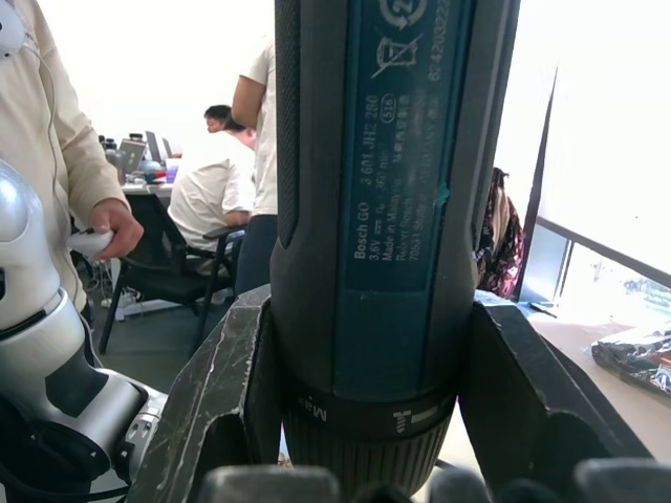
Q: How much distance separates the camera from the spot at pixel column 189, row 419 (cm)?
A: I'd estimate 5.7 centimeters.
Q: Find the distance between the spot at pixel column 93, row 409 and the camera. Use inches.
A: It's about 11.4 inches away.
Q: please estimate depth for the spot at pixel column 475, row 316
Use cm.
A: Depth: 7.5 centimeters.
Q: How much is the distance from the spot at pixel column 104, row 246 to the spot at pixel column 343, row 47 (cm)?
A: My estimate is 76.4 centimeters.
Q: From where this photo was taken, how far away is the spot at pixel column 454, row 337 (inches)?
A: About 2.9 inches.
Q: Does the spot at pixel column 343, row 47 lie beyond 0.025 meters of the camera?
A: yes
